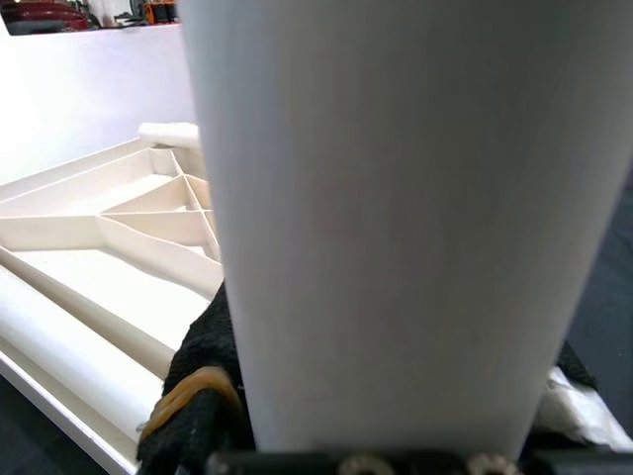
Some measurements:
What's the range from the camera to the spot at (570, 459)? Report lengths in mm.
~53 millimeters

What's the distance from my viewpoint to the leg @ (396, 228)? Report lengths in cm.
~4.8 centimeters

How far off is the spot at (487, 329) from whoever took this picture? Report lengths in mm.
~54 millimeters

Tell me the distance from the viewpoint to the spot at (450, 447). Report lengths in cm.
~6.2 centimeters

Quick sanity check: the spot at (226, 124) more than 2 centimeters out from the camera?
yes

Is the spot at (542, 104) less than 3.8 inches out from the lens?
yes

